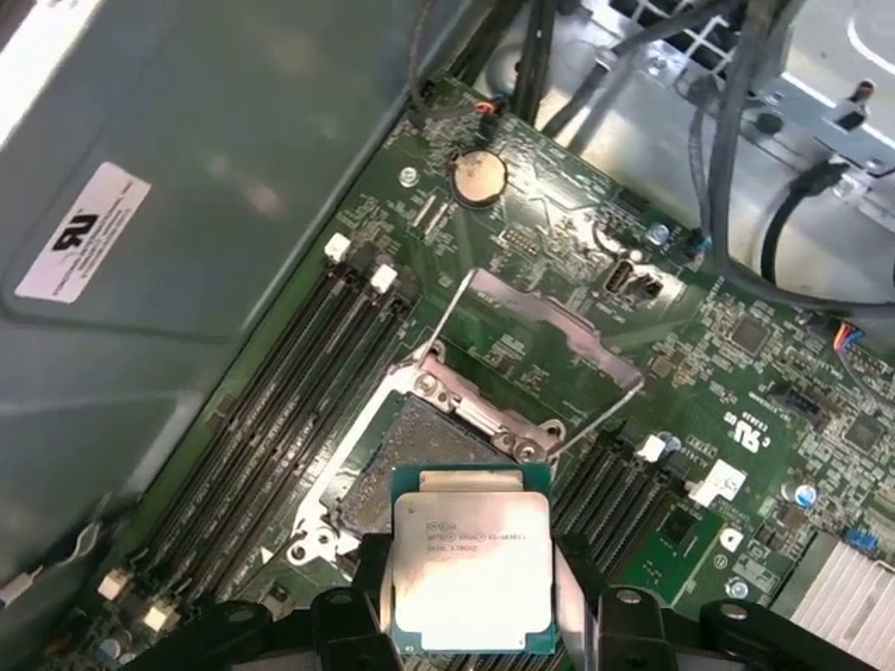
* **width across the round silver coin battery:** 2.1 cm
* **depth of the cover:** 21.6 cm
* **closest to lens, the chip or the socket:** The chip
